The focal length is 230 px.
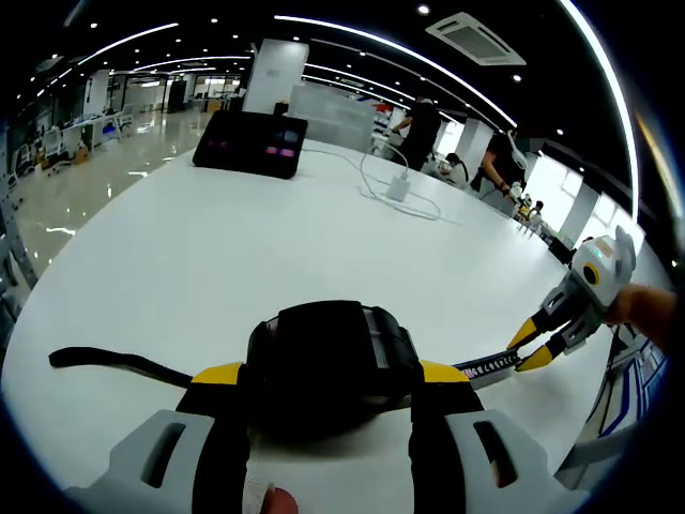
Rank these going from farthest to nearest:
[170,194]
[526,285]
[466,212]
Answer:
[466,212]
[526,285]
[170,194]

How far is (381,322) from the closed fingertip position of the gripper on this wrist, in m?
0.042

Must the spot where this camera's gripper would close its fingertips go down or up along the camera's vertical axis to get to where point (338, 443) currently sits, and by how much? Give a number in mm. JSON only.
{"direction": "down", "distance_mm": 60}

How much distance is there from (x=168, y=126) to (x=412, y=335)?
4974 mm

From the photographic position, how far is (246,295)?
0.618ft

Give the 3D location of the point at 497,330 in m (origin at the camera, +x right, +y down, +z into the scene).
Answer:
(0.223, 0.097, 0.244)

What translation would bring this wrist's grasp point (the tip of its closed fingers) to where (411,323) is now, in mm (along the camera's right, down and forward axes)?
(74, 7, 102)

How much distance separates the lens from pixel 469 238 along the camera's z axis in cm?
49.5

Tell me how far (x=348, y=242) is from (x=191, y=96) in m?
6.090

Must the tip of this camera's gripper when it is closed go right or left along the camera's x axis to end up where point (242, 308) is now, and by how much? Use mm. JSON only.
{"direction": "left", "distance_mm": 83}

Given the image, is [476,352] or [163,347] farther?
[476,352]

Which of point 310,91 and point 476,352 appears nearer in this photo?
point 476,352

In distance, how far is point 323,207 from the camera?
37.3 centimetres

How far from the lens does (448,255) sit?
373 mm

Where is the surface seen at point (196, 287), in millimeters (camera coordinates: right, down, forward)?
(-126, 25, 174)

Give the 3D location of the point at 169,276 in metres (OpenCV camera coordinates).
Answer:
(-0.158, 0.016, 0.172)

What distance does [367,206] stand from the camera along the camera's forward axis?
0.433 metres

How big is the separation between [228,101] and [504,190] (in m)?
5.252

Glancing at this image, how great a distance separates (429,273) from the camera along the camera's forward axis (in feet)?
1.000

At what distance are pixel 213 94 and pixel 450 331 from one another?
235.64 inches

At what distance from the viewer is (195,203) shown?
0.276 metres

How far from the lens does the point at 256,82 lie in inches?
115.36

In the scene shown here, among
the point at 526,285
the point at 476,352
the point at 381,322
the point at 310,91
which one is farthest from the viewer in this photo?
the point at 310,91

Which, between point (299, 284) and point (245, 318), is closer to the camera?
point (245, 318)

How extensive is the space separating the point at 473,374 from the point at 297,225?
0.276 m

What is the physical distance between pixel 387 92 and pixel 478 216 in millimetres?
6286

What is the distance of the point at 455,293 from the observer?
0.282m
